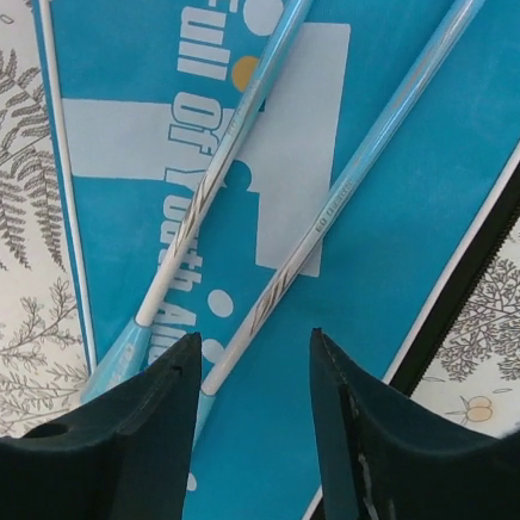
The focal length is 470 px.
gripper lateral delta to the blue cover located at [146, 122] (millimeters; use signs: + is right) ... -40
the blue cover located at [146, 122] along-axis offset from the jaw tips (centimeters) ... 7.1
